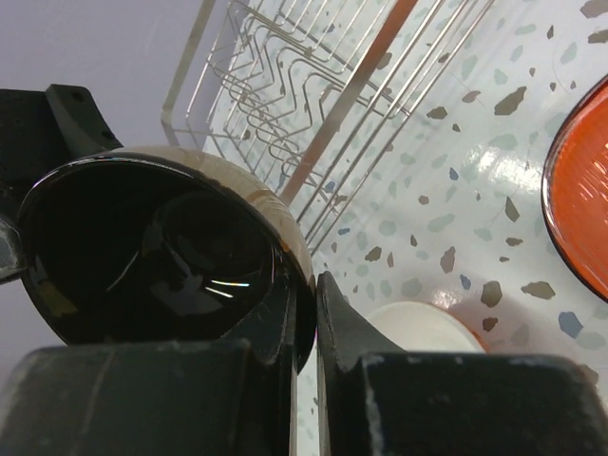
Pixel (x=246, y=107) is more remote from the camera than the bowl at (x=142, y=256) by 385 mm.
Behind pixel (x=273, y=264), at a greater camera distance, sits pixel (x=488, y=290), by 100 mm.
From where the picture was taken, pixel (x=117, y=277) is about 161 mm away.
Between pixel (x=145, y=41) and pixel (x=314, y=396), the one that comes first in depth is pixel (x=314, y=396).
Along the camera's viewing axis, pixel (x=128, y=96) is 586 mm out.
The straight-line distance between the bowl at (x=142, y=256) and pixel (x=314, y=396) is 279 mm.
